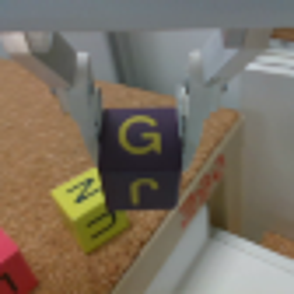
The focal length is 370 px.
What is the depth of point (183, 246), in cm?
32.4
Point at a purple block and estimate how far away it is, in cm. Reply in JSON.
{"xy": [141, 166], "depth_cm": 18.5}
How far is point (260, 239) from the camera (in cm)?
51.5
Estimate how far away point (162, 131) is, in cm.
19.3
